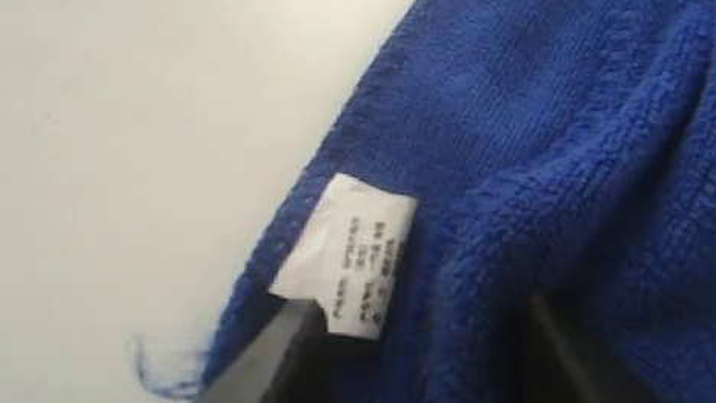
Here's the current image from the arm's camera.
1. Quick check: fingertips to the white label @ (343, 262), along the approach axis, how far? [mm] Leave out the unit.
16
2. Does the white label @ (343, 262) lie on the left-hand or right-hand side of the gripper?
left
